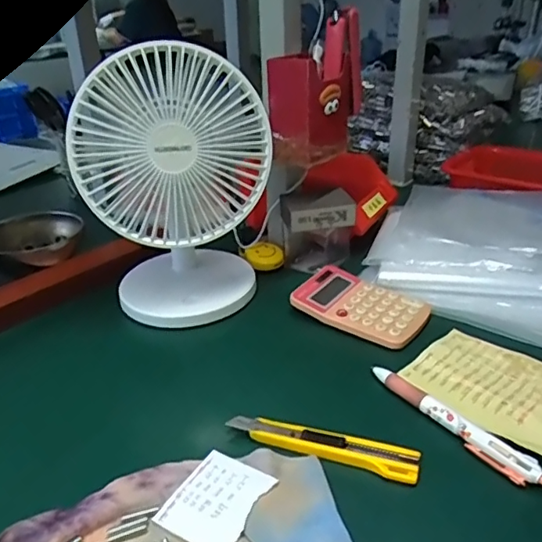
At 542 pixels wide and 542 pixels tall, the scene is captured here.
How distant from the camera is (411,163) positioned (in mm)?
834

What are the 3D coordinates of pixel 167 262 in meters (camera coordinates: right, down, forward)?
(-0.110, -0.009, 0.587)

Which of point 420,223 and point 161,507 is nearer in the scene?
point 161,507

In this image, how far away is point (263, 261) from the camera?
1.953 feet

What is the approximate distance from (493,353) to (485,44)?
7.234ft

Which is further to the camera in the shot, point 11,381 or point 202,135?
point 11,381

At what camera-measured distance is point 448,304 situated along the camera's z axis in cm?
51.4

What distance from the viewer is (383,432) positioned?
47.4 centimetres

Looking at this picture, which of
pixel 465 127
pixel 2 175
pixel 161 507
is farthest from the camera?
pixel 2 175

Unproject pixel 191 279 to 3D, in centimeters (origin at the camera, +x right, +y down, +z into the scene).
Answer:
(-8.1, 0.9, 55.8)

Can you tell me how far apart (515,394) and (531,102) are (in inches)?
40.45

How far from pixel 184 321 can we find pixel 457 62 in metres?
2.14

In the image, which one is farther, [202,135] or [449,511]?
[202,135]

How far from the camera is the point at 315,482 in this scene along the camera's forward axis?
344 millimetres

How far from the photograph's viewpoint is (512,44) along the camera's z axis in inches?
85.03

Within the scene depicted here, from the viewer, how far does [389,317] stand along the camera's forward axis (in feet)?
1.59

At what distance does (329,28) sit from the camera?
0.52 meters

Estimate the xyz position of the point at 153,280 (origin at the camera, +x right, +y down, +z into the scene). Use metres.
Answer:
(-0.119, 0.009, 0.557)

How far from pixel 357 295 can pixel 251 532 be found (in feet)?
0.84

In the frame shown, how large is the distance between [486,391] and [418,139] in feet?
1.67

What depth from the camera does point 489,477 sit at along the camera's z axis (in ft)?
1.15

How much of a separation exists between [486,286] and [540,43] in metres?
2.18

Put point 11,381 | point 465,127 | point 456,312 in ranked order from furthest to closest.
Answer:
point 465,127, point 11,381, point 456,312
